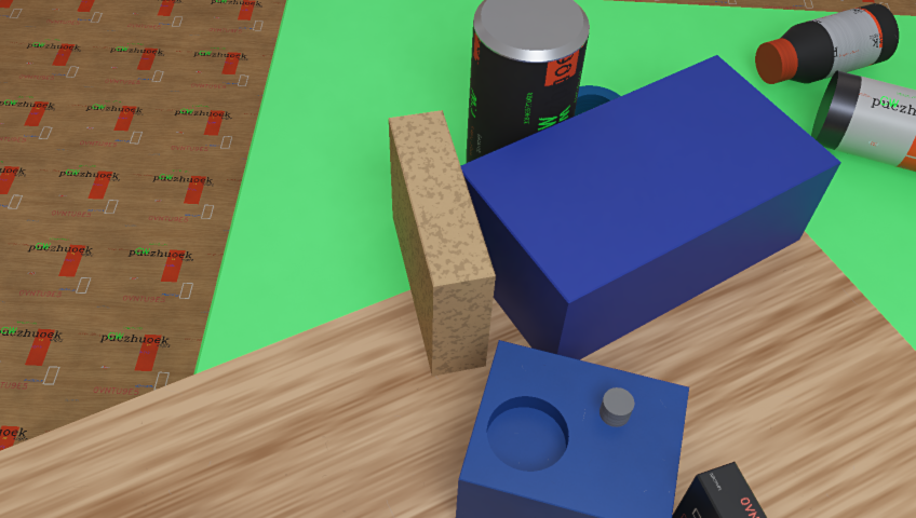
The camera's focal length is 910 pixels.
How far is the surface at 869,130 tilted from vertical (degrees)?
24

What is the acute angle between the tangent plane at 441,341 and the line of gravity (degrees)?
0

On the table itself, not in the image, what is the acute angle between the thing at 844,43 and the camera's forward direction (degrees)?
65

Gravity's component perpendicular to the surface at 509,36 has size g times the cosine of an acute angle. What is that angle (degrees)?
0

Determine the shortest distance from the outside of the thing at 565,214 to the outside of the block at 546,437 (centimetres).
2

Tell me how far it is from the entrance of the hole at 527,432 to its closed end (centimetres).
1

